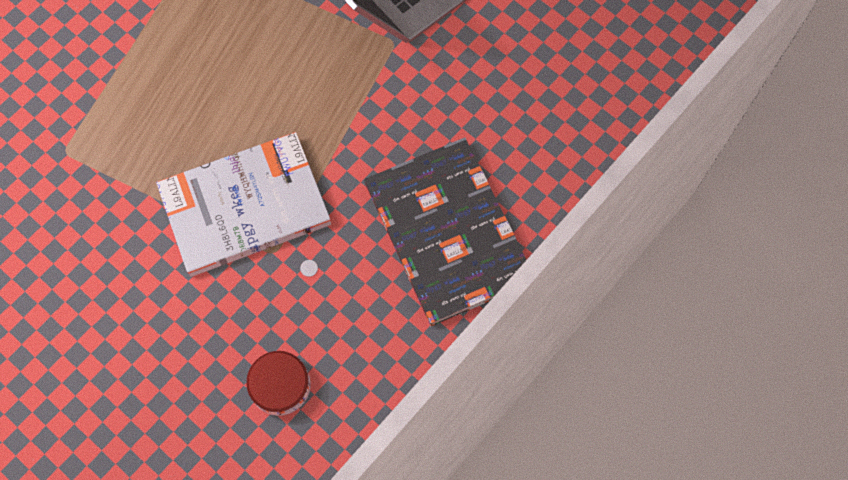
What distance is there between the can seen at (278,383) and the point at (177,228)? Tell me briefly. Answer: Best guess: 0.28 metres.
dist the book seen at (446,229) to the point at (273,347)? Tell me briefly. Answer: approx 0.30 metres
Is the book seen at (446,229) less than 0.7 metres away from where the picture was taken? Answer yes or no. Answer: No
